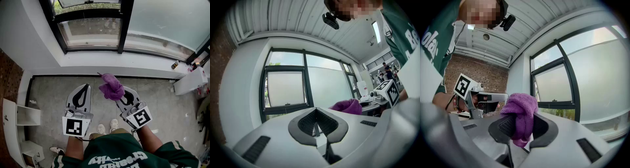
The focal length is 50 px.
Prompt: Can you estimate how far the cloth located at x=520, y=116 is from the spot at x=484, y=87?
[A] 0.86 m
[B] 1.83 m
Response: [B] 1.83 m

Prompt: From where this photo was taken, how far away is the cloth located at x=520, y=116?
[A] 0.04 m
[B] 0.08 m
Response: [B] 0.08 m

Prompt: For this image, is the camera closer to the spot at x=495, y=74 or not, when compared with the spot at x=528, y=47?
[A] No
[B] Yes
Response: [A] No

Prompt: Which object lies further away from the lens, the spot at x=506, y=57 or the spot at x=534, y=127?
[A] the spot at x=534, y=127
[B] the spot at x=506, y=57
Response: [B] the spot at x=506, y=57

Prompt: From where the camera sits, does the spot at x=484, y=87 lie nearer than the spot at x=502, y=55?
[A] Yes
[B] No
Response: [A] Yes

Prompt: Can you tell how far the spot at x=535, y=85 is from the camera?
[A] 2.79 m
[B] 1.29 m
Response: [B] 1.29 m

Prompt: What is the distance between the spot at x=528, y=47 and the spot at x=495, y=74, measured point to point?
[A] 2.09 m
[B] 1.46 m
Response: [B] 1.46 m

